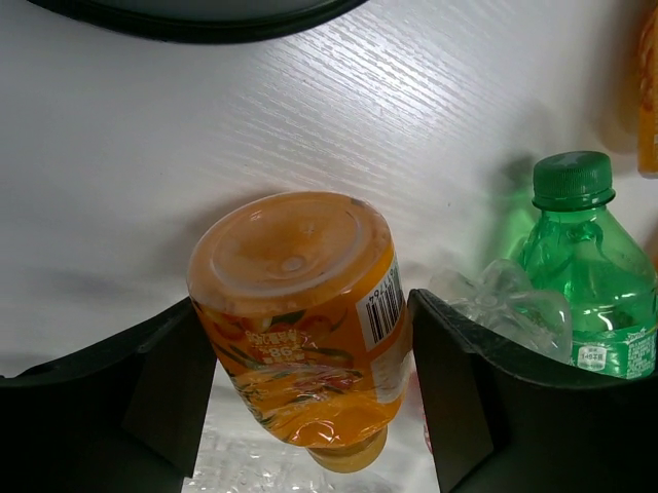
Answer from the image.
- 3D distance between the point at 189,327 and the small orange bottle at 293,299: 3 centimetres
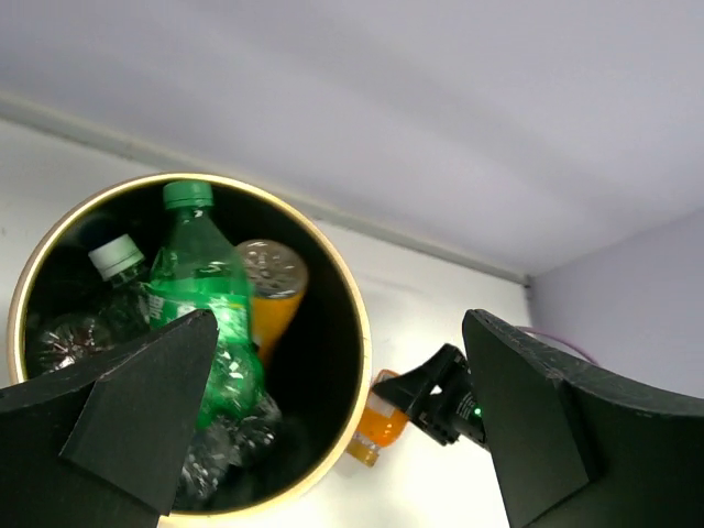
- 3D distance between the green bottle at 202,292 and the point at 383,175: 45 centimetres
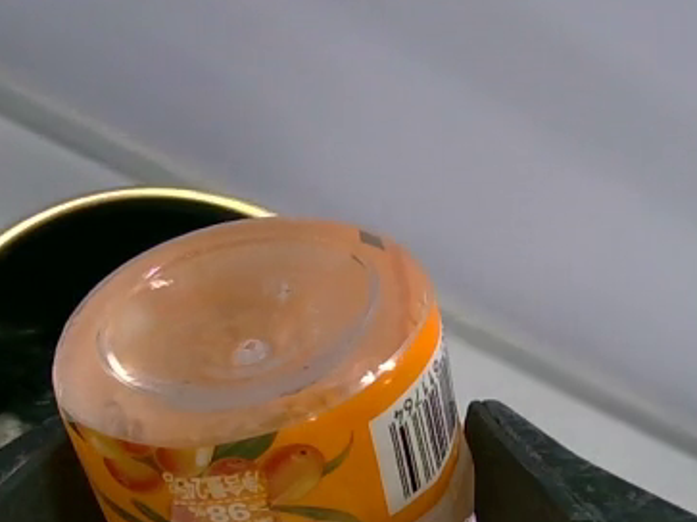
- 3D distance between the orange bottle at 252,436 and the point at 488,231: 57 centimetres
